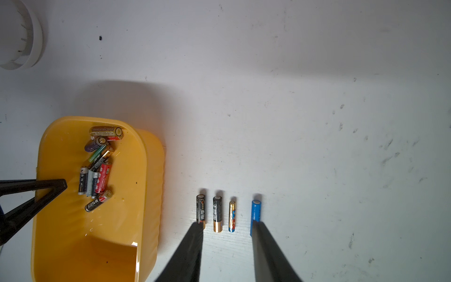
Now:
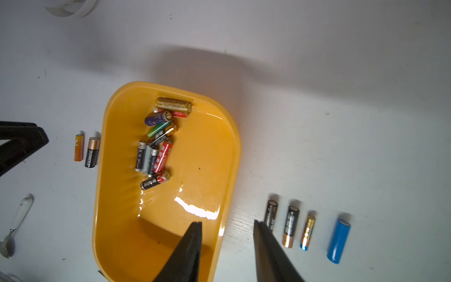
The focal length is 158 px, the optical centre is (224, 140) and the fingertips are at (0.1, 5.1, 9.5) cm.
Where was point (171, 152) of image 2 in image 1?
[111, 172]
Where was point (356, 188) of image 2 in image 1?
[261, 171]
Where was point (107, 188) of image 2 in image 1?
[49, 213]
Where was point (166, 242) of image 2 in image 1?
[116, 257]
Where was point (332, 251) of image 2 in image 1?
[251, 228]
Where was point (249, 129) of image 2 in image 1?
[174, 137]
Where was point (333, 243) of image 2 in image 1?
[251, 221]
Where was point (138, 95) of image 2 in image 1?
[72, 127]
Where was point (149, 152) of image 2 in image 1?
[91, 175]
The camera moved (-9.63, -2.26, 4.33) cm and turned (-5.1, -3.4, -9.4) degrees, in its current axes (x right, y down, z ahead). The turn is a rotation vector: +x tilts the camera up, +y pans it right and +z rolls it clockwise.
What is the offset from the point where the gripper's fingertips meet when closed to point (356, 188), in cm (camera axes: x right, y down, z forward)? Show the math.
In image 1: (261, 171)
Lens distortion: small
Without the rotation = (261, 171) rotated by (5.1, 3.4, 9.4) degrees = (266, 163)
Parallax in x = 266 - 356 = -90 px
Pixels from centre = 266 - 224 = 42 px
Depth = (focal length × move right - pixels from centre × move ahead) / parallax = (158 × (-9.63) - 42 × 4.33) / (-90) = (-1521.54 - 181.86) / (-90) = -1703.4 / (-90) = 18.9 cm
Right of the camera ≈ 15.8 cm
Down from the camera ≈ 5.3 cm
From the fingertips = (right, down, depth) - fingertips = (15.8, 5.3, 18.9) - (0.1, 5.1, 9.5) = (15.7, 0.2, 9.4) cm
Between the fingers? no
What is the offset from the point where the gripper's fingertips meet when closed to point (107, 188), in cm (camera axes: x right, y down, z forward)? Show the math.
In image 1: (49, 213)
Lens distortion: small
Without the rotation = (49, 213) rotated by (5.1, 3.4, 9.4) degrees = (65, 167)
Parallax in x = 65 - 107 = -42 px
Pixels from centre = 65 - 224 = -159 px
Depth = (focal length × move right - pixels from centre × move ahead) / parallax = (158 × (-9.63) - (-159) × 4.33) / (-42) = (-1521.54 - (-688.47)) / (-42) = -833.07 / (-42) = 19.8 cm
Right of the camera ≈ -14.7 cm
Down from the camera ≈ 5.7 cm
From the fingertips = (right, down, depth) - fingertips = (-14.7, 5.7, 19.8) - (0.1, 5.1, 9.5) = (-14.8, 0.6, 10.3) cm
Between the fingers? no
